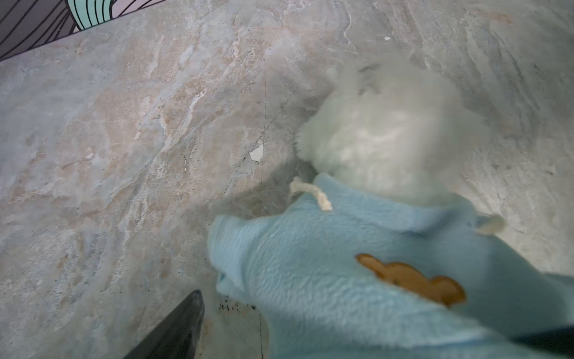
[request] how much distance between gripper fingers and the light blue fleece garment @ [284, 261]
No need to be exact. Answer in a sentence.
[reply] The distance separating the light blue fleece garment from the fingertips is 0.02 meters.
